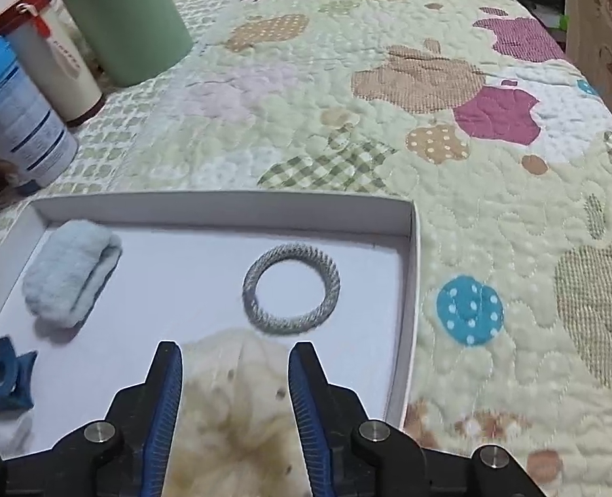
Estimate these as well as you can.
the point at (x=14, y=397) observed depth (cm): 21.4
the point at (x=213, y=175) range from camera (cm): 32.6
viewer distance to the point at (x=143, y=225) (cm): 30.5
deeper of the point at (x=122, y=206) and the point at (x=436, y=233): point at (x=122, y=206)
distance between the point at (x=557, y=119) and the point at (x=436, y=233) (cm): 17.2
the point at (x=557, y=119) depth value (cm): 28.5
